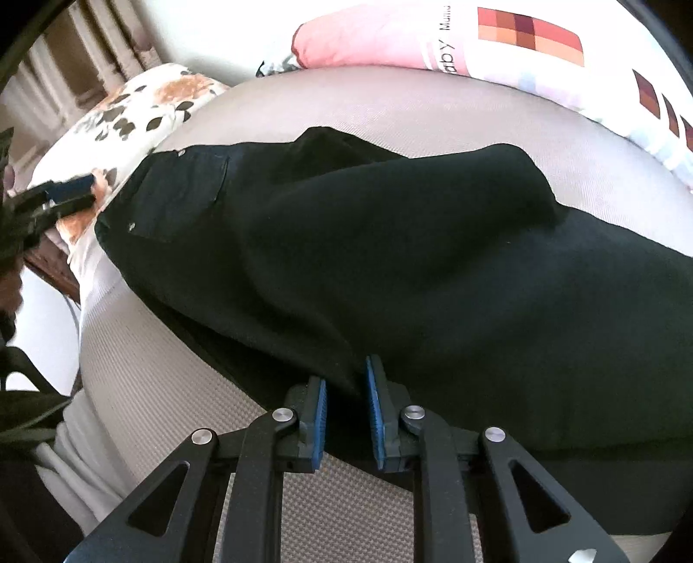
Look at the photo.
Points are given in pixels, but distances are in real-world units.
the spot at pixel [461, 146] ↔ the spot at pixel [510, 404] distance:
225 millimeters
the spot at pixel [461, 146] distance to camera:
211 millimeters
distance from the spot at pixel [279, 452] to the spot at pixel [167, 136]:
713 millimeters
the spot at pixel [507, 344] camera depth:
121 millimeters
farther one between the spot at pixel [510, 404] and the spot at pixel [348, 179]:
the spot at pixel [348, 179]
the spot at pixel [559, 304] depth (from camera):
121 millimeters
